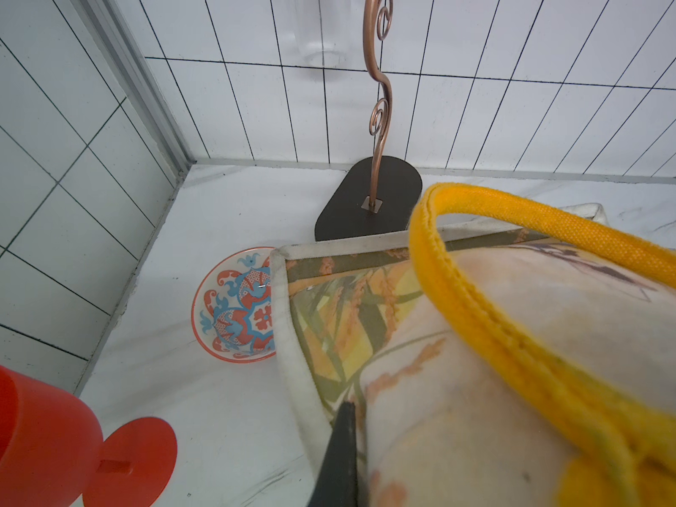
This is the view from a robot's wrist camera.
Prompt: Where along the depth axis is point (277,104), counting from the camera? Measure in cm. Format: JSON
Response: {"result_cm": 43.0}

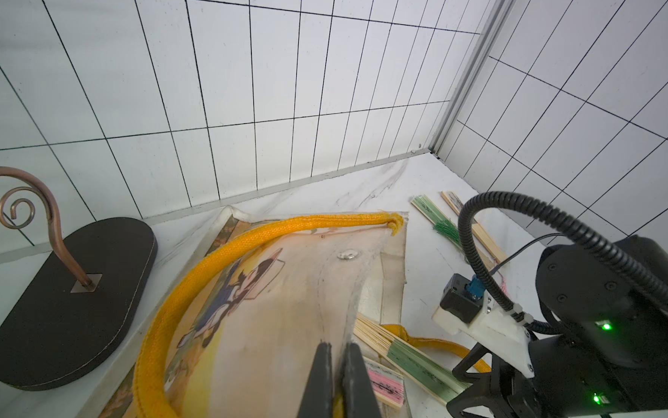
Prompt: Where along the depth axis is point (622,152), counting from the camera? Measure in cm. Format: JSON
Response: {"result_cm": 51.4}

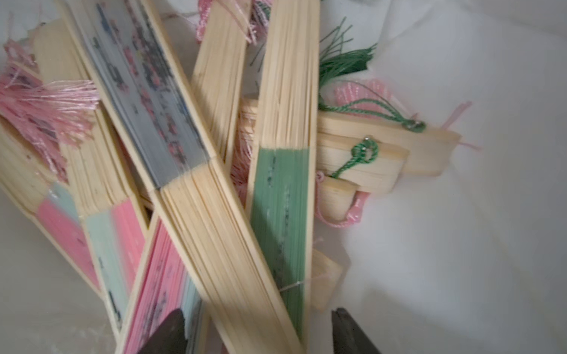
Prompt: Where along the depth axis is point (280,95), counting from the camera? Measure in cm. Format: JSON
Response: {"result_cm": 11.6}

